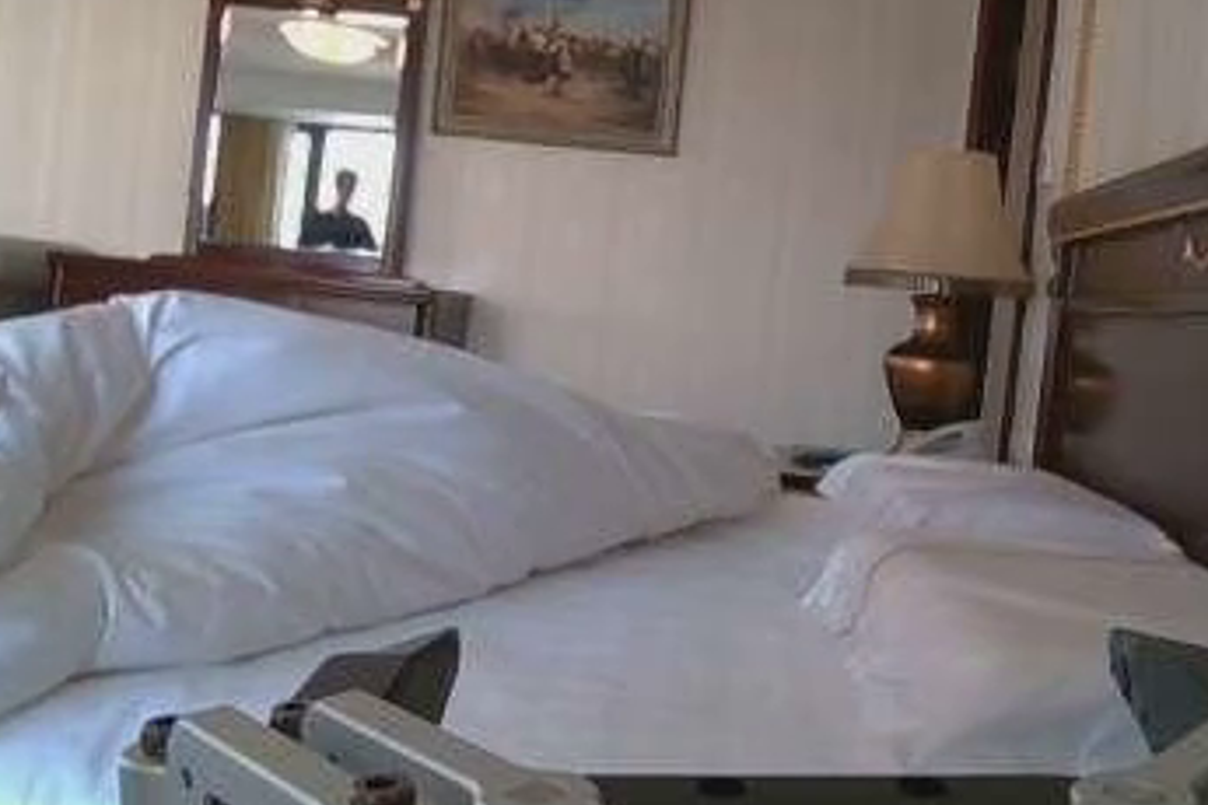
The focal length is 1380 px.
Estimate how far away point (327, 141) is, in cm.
442.2
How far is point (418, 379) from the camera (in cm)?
137.9
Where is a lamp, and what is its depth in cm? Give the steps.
Position in the image: (943, 243)
Endpoints: (903, 161), (973, 400)
Apparent span = sqrt((973 - 903)**2 + (400 - 161)**2) = 249 px
Actual span ~ 56.3 cm
Distance = focal length * actual span / apparent span = 1380 * 56.3 / 249 = 312.0 cm
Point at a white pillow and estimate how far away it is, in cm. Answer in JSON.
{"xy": [891, 491], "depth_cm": 200.8}
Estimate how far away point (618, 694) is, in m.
1.143
